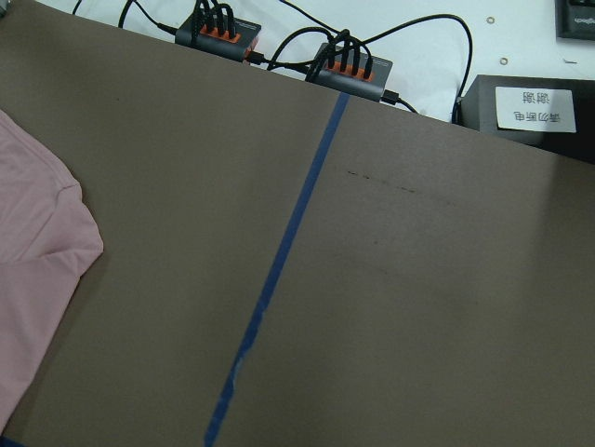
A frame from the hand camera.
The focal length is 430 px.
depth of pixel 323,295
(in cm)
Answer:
The range from the camera to pixel 323,295 is 37.9 centimetres.
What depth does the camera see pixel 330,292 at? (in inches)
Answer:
Measured from the camera, pixel 330,292 is 14.9 inches away.
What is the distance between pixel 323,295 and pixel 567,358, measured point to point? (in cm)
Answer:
The distance separating pixel 323,295 and pixel 567,358 is roughly 21.1 centimetres.
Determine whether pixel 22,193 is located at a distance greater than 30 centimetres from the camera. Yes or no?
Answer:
Yes
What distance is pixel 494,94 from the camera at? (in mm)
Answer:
Relative to the camera, pixel 494,94 sits at a depth of 461 millimetres.
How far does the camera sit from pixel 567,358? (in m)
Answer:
The depth of pixel 567,358 is 0.359 metres.
